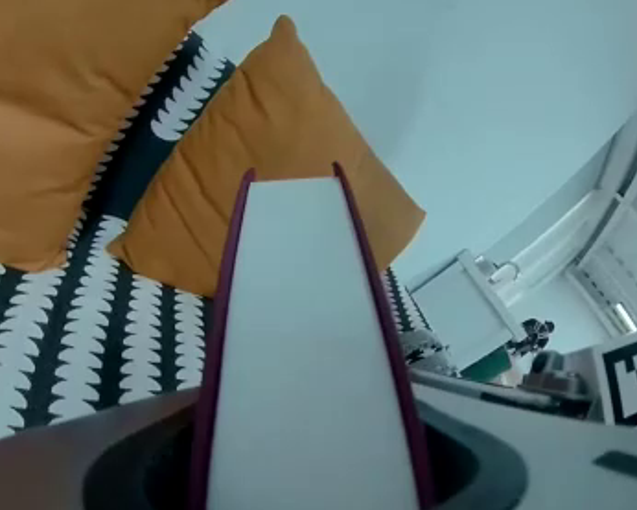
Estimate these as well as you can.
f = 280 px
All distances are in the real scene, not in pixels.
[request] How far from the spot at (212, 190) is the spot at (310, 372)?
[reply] 307 mm
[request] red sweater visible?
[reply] no
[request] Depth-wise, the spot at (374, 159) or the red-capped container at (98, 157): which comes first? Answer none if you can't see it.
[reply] none
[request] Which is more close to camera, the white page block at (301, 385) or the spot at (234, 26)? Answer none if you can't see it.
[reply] the white page block at (301, 385)
